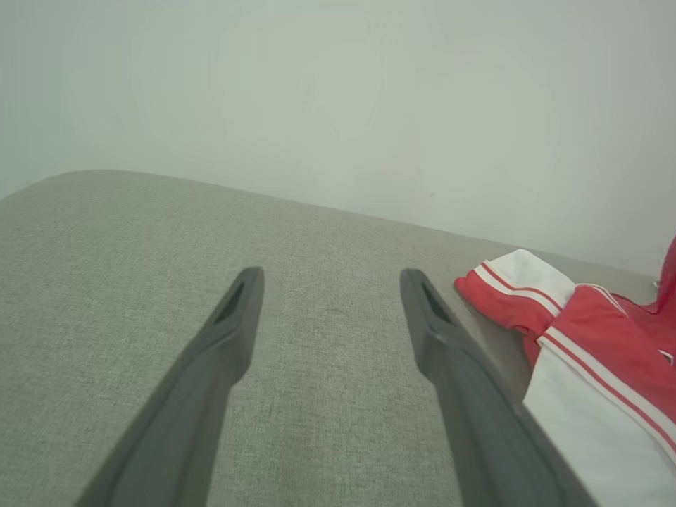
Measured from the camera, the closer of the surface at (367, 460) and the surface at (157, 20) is the surface at (367, 460).
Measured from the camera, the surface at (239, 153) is 59.9 cm away.
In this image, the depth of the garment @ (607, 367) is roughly 23.6 cm.
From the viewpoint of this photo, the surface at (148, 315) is 23.4 cm away.
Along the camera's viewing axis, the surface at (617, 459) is 21.1 cm out.
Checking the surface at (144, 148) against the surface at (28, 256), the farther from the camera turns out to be the surface at (144, 148).
